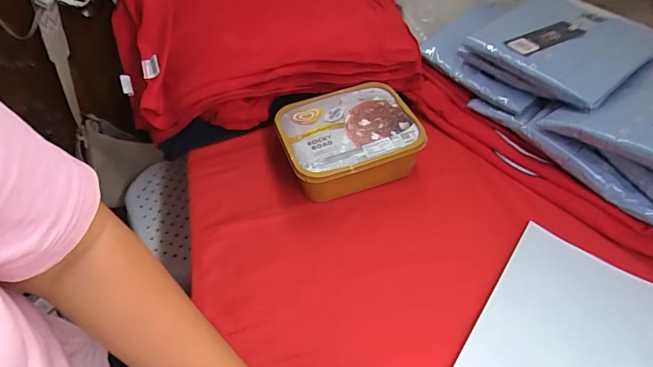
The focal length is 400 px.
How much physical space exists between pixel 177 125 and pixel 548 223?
58.0 centimetres

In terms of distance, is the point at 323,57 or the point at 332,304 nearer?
the point at 332,304

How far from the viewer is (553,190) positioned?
1.907 feet

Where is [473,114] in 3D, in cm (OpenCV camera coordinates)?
(25.0, -11.8, 67.5)

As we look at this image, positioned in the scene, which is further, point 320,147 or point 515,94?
point 515,94

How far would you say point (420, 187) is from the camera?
60.0cm

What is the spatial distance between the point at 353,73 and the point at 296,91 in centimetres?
9.9

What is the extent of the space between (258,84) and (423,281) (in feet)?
1.242

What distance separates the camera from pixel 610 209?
21.29 inches

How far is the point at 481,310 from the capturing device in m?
0.475

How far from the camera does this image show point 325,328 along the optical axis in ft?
1.532

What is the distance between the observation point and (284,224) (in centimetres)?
56.7

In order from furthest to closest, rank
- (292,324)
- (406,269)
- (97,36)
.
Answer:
(97,36), (406,269), (292,324)

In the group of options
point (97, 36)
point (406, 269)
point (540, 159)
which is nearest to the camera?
point (406, 269)

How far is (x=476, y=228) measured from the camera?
0.551 metres

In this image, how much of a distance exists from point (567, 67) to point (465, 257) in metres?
0.312

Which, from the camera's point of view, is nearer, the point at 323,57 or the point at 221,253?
the point at 221,253

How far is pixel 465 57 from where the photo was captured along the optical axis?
66.2cm

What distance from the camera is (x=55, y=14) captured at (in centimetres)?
68.8

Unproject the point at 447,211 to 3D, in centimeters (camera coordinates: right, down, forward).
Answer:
(17.5, 4.0, 57.2)

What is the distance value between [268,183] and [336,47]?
0.251m

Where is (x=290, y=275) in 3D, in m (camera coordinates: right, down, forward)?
(-0.046, 0.119, 0.513)

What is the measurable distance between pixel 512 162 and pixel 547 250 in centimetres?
16.2
